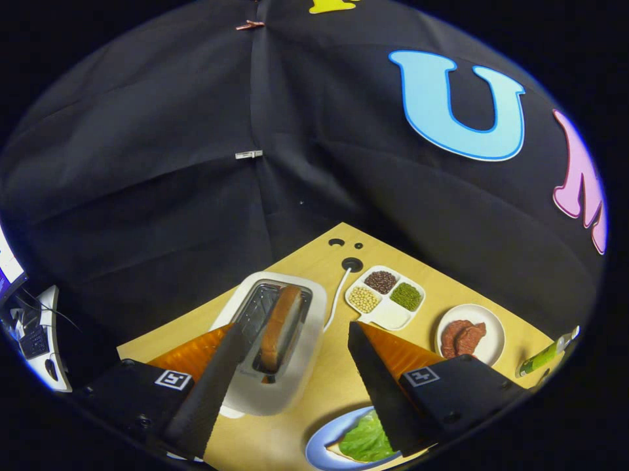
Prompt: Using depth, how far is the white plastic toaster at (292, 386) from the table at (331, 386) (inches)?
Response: The distance is about 7.0 inches.

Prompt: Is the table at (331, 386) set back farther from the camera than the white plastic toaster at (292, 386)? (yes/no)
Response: Yes.

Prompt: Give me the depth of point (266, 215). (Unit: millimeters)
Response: I'd say 949 millimeters.

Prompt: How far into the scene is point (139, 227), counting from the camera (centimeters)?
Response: I'd estimate 57.8 centimeters.

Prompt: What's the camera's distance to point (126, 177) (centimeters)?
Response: Roughly 47.4 centimeters.

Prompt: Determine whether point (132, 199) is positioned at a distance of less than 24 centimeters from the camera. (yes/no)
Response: No.

